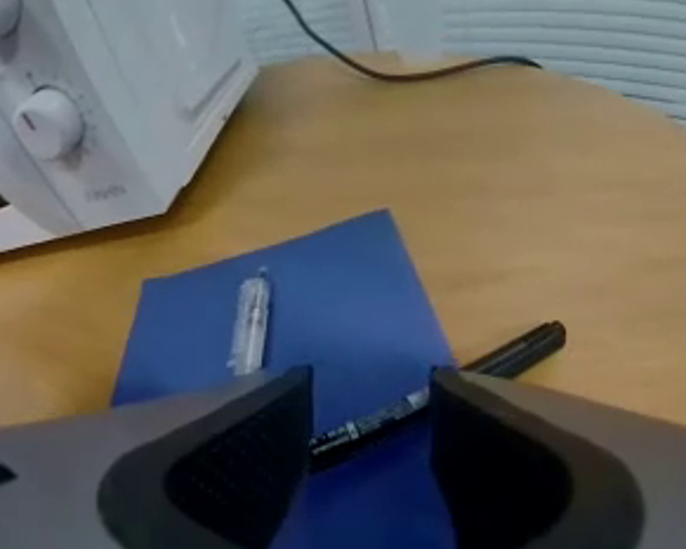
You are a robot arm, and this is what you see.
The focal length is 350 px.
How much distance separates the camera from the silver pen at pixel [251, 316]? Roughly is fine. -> 163 mm.
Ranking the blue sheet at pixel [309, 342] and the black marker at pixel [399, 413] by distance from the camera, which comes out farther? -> Probably the blue sheet.
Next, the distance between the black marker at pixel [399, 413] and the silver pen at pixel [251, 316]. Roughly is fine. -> 78 mm or so.
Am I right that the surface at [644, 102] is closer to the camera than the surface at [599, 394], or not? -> no
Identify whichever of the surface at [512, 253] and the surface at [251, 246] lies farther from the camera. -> My answer is the surface at [251, 246].
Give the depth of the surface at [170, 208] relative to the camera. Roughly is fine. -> I'd say 257 mm.
